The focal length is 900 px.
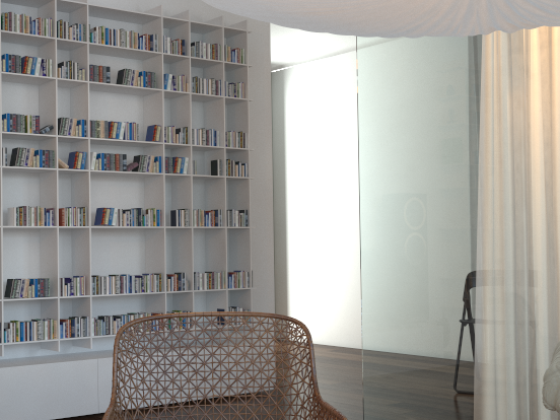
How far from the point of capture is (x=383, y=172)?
362 cm

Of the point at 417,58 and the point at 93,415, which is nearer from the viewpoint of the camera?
the point at 417,58

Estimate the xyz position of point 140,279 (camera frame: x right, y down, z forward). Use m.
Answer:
(-0.84, 0.42, 5.33)

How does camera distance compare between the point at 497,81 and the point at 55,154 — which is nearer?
the point at 497,81

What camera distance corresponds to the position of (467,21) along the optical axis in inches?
82.2

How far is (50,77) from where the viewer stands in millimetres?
4996

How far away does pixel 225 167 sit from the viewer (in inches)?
227

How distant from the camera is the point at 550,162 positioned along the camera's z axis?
3.06m

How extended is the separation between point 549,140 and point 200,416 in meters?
2.72

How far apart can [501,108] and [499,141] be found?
12 cm

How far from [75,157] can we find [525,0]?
356cm

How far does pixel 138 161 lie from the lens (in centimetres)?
540

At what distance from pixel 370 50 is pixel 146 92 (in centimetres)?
221

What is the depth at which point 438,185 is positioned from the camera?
3.41m

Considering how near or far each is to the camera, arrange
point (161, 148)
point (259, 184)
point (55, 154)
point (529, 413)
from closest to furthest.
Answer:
point (529, 413)
point (55, 154)
point (161, 148)
point (259, 184)

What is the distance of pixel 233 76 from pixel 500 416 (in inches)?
136

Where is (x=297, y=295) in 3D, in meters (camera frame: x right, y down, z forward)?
(0.17, 0.85, 8.95)

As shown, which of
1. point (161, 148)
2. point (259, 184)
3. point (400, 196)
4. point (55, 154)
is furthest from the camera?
point (259, 184)

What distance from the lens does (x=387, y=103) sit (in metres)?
3.61

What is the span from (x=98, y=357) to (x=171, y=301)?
0.82 meters

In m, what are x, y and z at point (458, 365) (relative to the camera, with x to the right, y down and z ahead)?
(0.65, 0.57, 3.33)

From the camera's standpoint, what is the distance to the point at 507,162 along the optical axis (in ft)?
10.4
